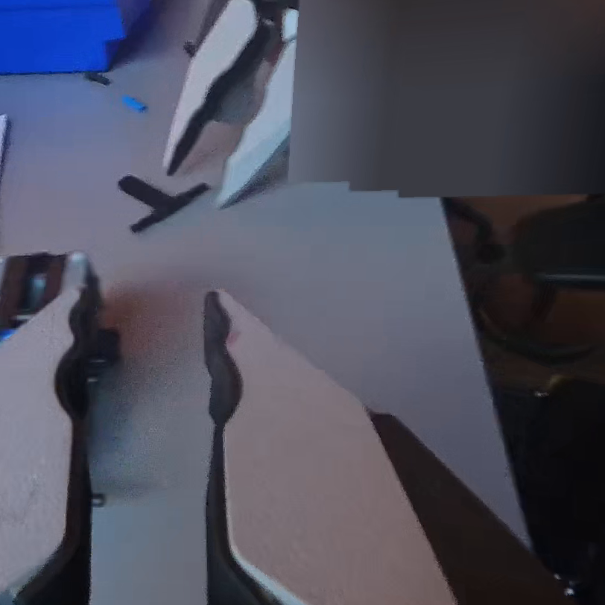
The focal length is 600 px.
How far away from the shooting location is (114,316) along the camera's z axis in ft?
0.922

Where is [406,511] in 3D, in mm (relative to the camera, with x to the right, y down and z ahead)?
(12, 27, 81)

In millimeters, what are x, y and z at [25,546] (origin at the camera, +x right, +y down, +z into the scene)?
(-33, 29, 65)

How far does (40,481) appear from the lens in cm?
7.4

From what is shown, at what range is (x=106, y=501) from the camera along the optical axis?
0.688ft

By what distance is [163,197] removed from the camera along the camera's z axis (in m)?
0.344

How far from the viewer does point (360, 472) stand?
87mm

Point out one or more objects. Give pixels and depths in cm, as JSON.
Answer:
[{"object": "table", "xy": [328, 291], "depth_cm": 30.1}]

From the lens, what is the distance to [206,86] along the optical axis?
34.5 cm

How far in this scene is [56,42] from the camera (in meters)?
0.456

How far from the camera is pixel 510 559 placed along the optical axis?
0.257 ft

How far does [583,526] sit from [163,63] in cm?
42.4
